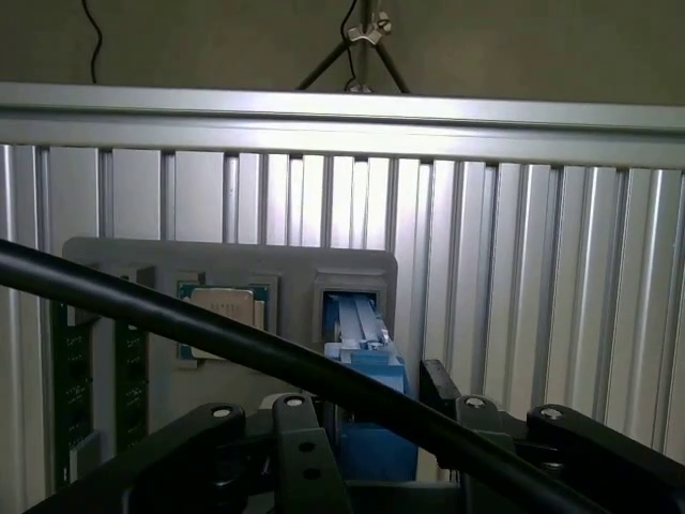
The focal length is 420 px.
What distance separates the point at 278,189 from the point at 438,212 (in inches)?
3.93

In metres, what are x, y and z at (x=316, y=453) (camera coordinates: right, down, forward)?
(-0.005, 0.037, 0.082)

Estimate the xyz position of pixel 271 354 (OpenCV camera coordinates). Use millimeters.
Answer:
(-13, 16, 74)

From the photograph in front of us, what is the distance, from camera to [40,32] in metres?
1.080

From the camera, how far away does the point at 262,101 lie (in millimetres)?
256

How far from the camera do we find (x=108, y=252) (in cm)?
25.5

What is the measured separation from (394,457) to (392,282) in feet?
0.540

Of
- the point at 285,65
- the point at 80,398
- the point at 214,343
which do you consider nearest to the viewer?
the point at 214,343

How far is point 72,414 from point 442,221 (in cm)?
25.2

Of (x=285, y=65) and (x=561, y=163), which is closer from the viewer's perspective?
(x=561, y=163)

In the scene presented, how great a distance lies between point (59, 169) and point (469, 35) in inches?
43.08

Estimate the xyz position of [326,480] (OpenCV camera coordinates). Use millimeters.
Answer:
(-3, 38, 73)

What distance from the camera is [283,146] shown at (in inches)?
10.17

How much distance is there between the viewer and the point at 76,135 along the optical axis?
10.18 inches

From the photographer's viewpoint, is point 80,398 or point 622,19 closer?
point 80,398

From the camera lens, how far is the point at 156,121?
0.848 ft

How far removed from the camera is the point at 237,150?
260mm

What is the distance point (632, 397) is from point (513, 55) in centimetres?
105.5

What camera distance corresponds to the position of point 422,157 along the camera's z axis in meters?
0.259

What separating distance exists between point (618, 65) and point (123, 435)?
1.335 metres

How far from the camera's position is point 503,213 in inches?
10.27

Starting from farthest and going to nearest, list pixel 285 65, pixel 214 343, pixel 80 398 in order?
pixel 285 65
pixel 80 398
pixel 214 343

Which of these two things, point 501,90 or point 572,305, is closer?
point 572,305
